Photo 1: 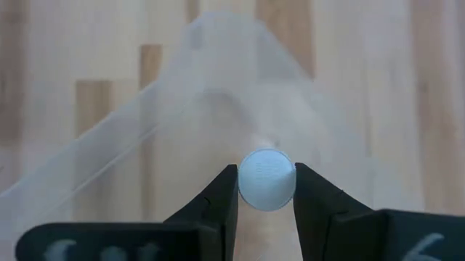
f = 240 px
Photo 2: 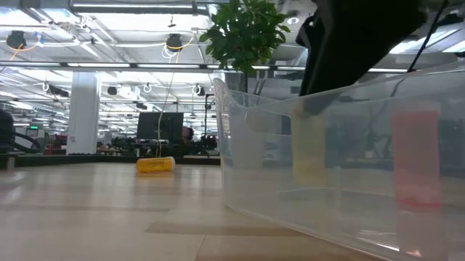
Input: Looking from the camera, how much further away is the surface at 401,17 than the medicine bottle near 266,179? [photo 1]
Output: 94 mm
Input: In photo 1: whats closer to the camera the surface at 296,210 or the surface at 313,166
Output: The surface at 296,210
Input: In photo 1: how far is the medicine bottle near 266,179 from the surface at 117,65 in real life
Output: 137 mm
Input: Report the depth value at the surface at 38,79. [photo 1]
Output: 162 mm
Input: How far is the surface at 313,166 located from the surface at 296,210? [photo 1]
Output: 107 mm
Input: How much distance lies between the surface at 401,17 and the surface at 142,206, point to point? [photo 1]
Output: 256 mm
